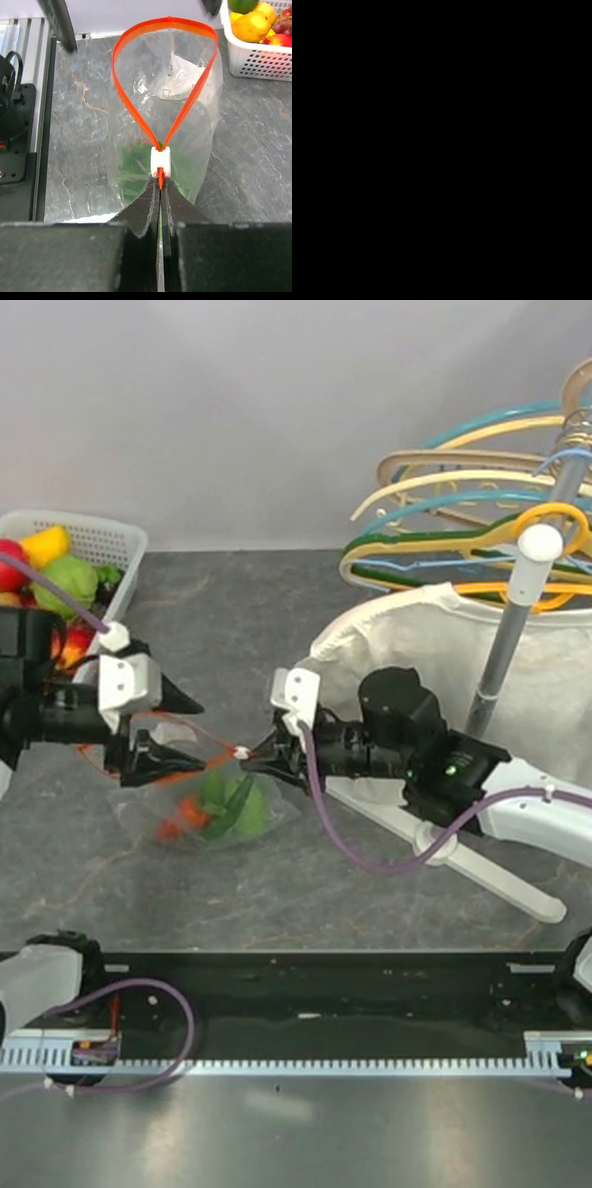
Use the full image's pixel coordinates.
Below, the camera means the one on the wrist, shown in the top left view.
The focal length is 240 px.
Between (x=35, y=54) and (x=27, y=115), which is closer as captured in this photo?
(x=27, y=115)

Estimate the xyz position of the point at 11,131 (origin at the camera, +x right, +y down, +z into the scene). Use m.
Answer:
(-0.212, -0.022, 0.397)

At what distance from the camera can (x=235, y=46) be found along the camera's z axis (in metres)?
0.421

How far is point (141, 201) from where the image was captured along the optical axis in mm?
100

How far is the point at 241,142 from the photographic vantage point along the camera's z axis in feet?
1.385

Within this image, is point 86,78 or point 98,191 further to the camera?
point 86,78

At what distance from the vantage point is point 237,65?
0.461 m

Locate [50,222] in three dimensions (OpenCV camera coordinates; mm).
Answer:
(-137, 111, 361)

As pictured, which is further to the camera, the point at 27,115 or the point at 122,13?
the point at 122,13

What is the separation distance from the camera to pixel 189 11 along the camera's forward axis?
0.591 meters

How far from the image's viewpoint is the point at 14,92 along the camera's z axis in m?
0.461

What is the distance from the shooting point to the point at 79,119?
44.9 cm

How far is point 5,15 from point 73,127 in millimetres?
363

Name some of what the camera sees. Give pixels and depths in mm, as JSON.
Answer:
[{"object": "white slider", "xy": [161, 161], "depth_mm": 126}]

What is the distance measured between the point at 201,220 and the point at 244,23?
1.621ft

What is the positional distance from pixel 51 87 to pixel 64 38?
0.416 m

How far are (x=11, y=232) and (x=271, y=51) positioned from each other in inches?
17.98

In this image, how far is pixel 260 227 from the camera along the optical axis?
0.033 metres
